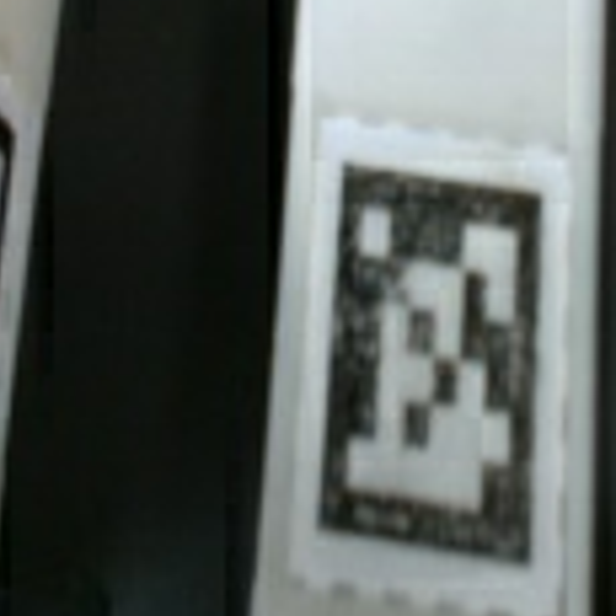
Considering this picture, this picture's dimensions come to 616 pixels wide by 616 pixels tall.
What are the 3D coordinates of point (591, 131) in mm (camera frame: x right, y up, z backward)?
(28, 10, -80)

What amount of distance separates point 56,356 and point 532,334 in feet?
0.205

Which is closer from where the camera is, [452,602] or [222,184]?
[452,602]

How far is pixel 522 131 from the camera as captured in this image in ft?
0.263

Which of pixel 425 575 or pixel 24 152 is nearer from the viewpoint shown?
pixel 425 575

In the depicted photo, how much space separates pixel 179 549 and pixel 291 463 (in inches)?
1.35

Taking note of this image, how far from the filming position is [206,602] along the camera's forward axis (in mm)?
107

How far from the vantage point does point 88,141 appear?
0.114 metres

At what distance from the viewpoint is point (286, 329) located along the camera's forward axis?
0.263 feet

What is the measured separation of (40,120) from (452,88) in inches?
2.27

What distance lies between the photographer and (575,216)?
0.259 feet

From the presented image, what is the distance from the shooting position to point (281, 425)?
0.258 ft

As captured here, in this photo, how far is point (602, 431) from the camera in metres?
0.105

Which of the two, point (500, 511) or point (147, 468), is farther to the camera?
point (147, 468)

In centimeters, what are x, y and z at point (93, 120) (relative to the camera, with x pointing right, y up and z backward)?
(-2.8, 1.4, -11.4)

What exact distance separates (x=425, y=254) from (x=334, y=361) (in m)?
0.010

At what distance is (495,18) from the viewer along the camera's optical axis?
8.2 centimetres
